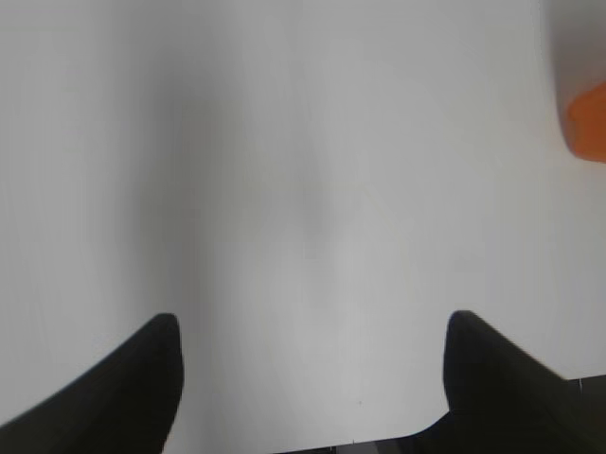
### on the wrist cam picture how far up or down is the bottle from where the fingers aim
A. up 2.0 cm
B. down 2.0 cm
A

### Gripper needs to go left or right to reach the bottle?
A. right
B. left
A

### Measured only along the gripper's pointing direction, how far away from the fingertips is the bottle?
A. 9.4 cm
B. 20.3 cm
B

